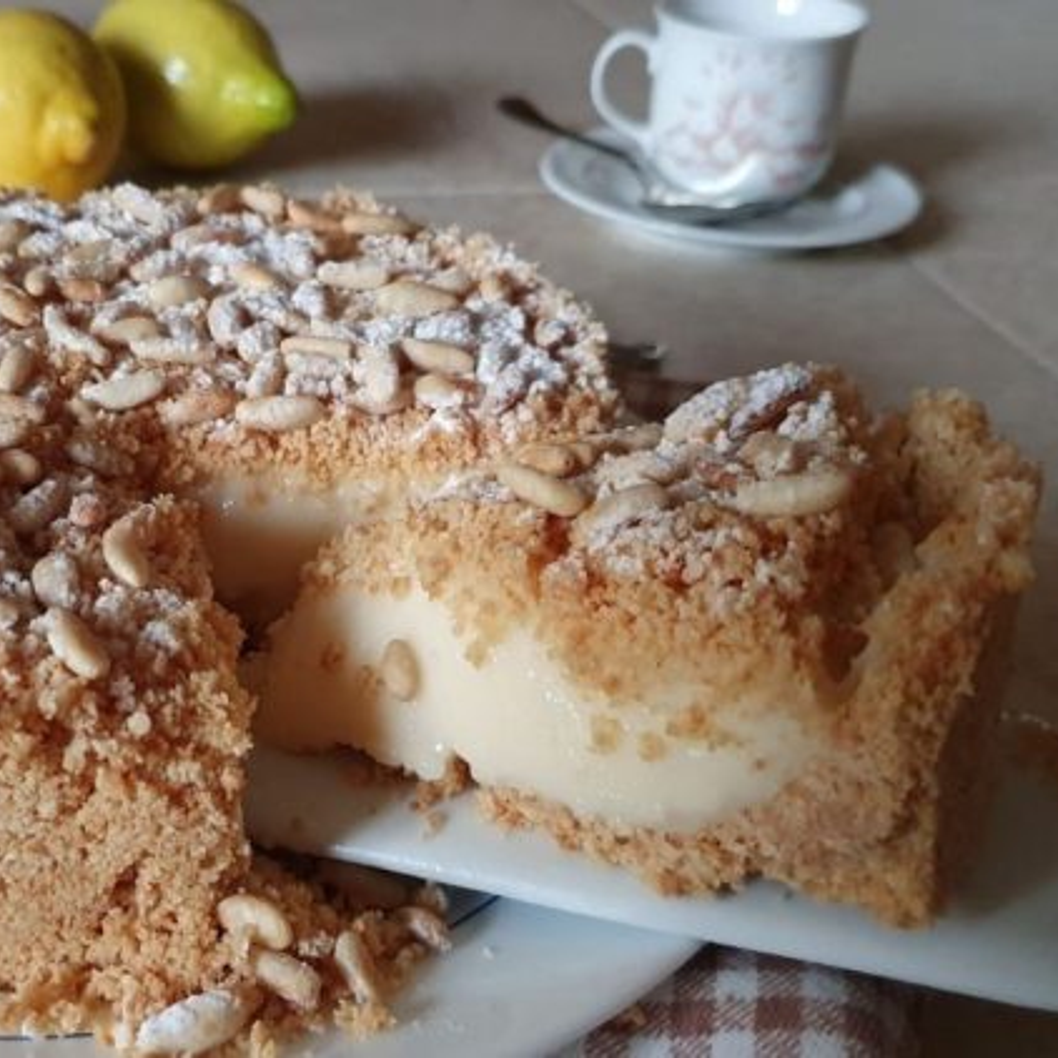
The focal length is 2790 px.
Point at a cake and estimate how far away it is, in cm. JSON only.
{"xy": [1, 577], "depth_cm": 52.1}
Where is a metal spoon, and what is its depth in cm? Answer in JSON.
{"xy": [648, 176], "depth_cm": 86.5}
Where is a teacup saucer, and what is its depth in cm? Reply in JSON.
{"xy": [763, 234], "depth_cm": 82.3}
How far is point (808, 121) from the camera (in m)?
0.81
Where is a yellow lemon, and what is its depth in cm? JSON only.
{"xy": [23, 104], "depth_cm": 78.6}
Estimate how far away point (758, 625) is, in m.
0.50
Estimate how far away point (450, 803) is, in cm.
53.6
